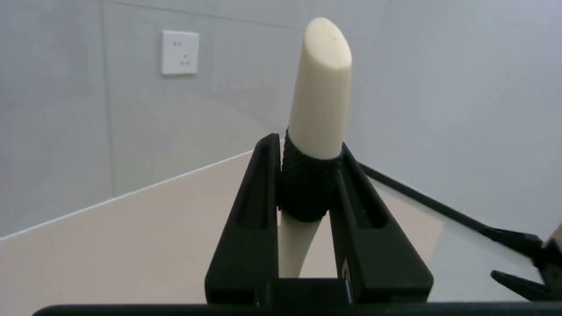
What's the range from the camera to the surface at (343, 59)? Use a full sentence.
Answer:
In this image, the depth of the surface at (343, 59) is roughly 7.9cm.
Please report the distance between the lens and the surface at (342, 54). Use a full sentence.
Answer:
The photo places the surface at (342, 54) at a depth of 8.0cm.
